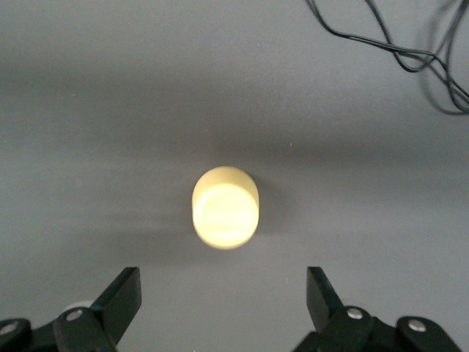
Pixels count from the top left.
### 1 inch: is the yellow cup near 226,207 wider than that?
Yes

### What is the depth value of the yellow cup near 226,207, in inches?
9.4

